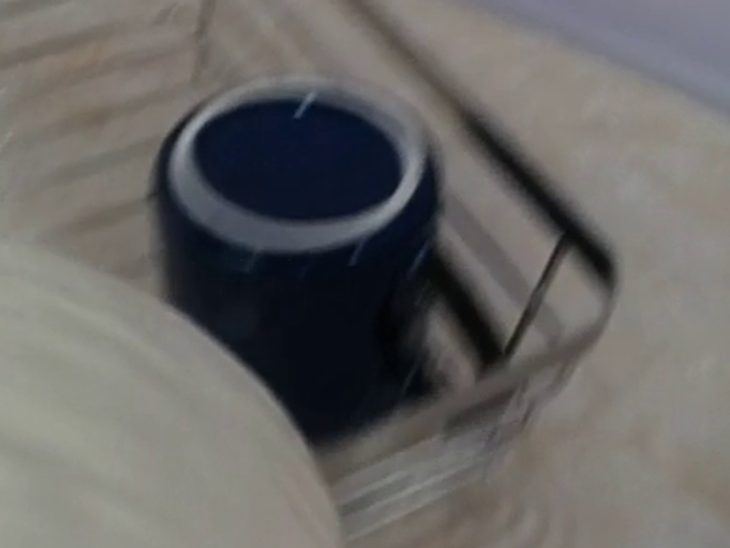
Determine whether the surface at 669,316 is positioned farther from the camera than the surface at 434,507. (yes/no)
Yes.
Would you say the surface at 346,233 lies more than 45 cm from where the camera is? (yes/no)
No.
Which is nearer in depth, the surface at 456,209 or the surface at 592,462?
surface at 592,462
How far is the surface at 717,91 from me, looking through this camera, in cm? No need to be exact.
48
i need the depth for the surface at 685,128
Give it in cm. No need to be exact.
46
